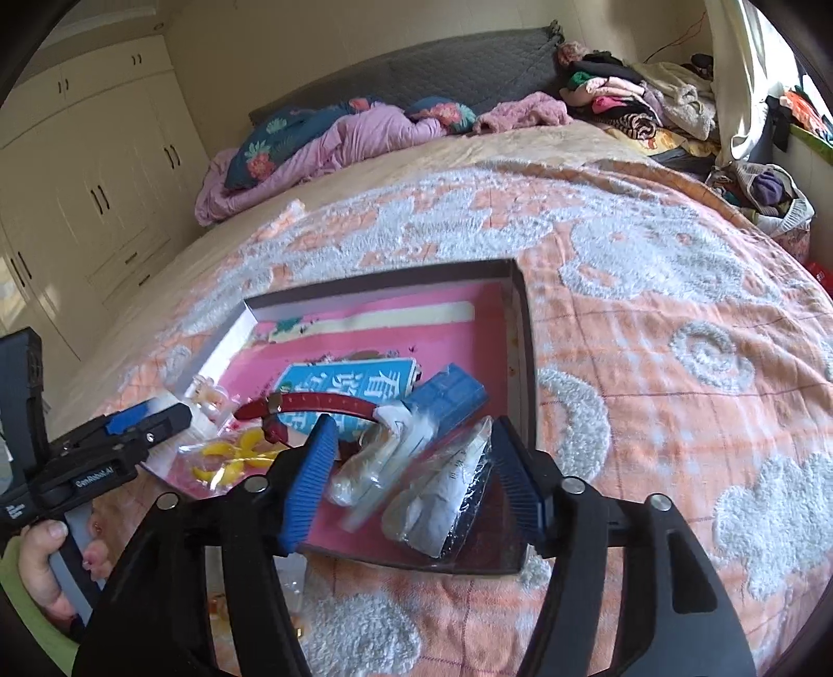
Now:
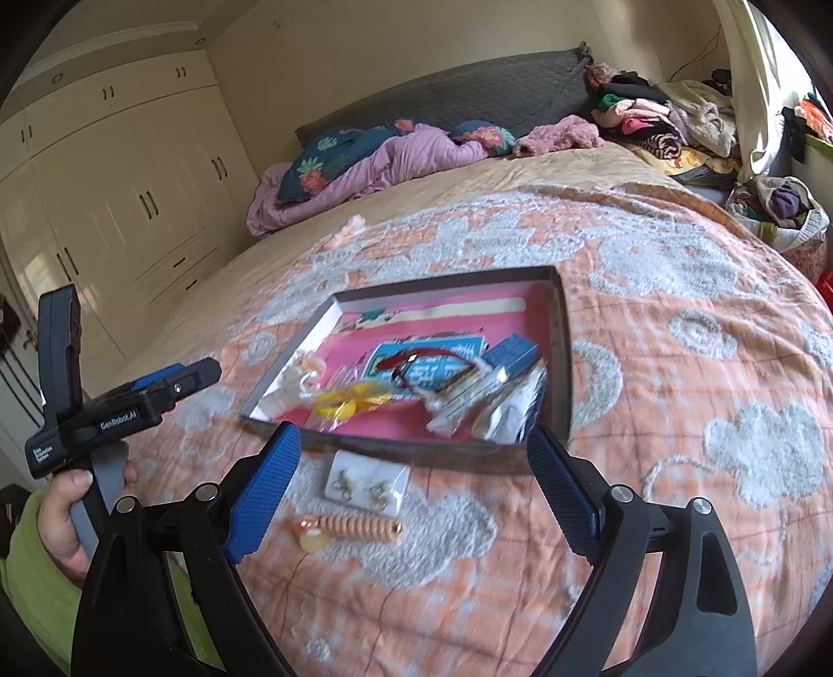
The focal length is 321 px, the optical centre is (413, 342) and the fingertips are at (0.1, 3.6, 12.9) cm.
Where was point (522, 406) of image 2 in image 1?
[454, 499]
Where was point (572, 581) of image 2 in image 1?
out of view
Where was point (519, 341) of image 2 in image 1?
[459, 378]
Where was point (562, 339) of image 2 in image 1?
[523, 364]
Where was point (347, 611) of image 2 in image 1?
out of view
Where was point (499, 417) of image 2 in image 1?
[419, 513]
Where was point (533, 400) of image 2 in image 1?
[472, 488]
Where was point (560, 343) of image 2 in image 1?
[521, 371]
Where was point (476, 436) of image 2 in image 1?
[387, 535]
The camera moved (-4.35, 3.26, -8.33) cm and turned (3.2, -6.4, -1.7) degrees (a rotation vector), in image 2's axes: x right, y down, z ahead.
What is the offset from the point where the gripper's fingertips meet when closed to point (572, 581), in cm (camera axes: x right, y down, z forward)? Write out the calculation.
In image 1: out of view, so can't triangulate
Depth by eye ~ 12.7 cm
Right of the camera ~ 9.0 cm
Down from the camera ~ 13.6 cm
Offset = (right, down, depth) - fingertips = (9.0, 13.6, 12.7) - (0.1, 3.6, 12.9) = (8.9, 10.0, -0.2) cm
Would closing now pinch that exact spot? no
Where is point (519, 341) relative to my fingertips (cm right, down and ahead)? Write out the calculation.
In image 1: (459, 378)
Lens distortion: small
With the camera's turn undone = (459, 378) rotated by (-3.2, 6.4, 1.7) degrees = (495, 399)
Shift in y = 399 - 341 = 58 px
Pixels from centre = 399 - 342 = 57 px
Depth = (focal length * move down - pixels from centre * move ahead) / shift = (321 * 3.26 - 57 * (-8.33)) / 58 = (1046.46 - (-474.81)) / 58 = 1521.27 / 58 = 26.2 cm
Right of the camera ~ 9.0 cm
Down from the camera ~ -0.1 cm
Offset = (right, down, depth) - fingertips = (9.0, -0.1, 26.2) - (0.1, 3.6, 12.9) = (8.9, -3.7, 13.3) cm
Would closing now pinch that exact spot? no
